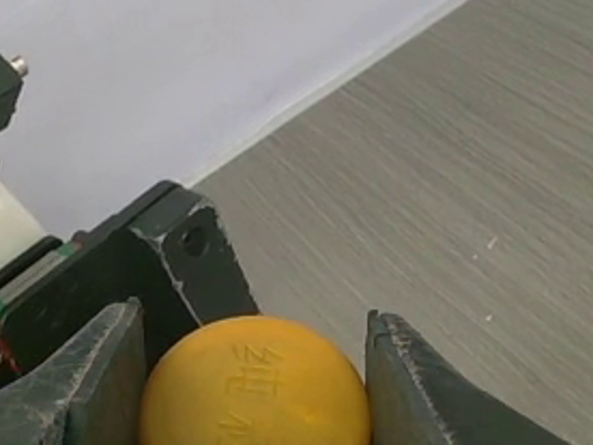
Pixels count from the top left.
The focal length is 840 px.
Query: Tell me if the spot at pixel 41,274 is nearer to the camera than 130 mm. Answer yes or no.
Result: no
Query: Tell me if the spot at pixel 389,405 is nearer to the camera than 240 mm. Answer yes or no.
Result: yes
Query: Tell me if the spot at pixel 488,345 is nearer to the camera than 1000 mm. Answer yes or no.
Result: yes
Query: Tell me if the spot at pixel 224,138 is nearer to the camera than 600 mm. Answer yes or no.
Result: no
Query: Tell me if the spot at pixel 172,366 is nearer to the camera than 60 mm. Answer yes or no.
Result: no
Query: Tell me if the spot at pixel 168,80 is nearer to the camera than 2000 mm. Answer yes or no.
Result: yes
